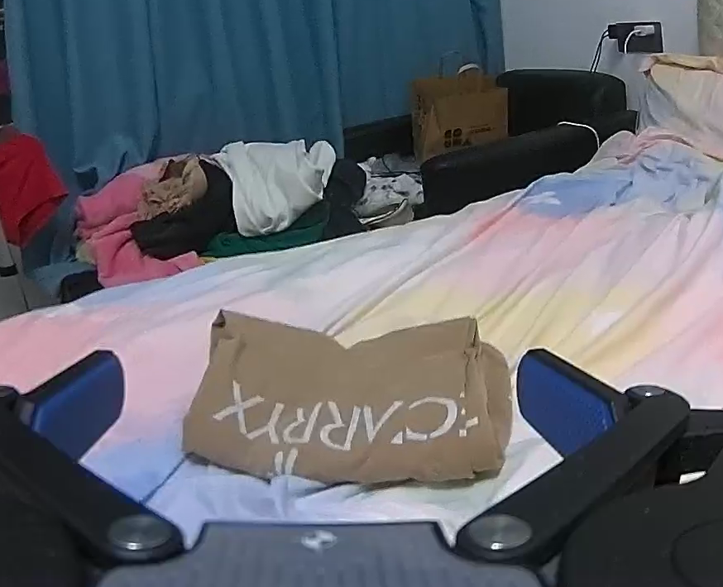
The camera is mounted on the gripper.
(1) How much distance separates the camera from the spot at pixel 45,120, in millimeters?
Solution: About 1482 mm
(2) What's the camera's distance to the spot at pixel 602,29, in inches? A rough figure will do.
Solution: About 63 in
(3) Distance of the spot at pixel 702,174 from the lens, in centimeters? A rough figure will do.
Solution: About 89 cm
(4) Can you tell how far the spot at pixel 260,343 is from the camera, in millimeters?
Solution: About 512 mm
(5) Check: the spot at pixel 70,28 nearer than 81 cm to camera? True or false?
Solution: False
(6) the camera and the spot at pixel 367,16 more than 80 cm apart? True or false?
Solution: True
